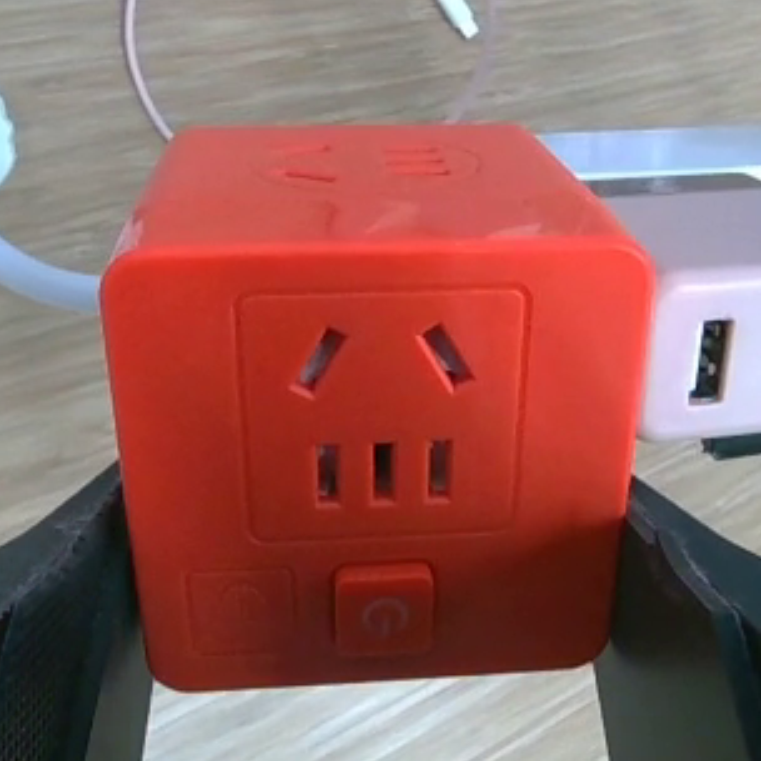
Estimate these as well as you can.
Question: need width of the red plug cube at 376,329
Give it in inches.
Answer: 2.2

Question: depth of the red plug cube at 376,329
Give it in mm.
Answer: 103

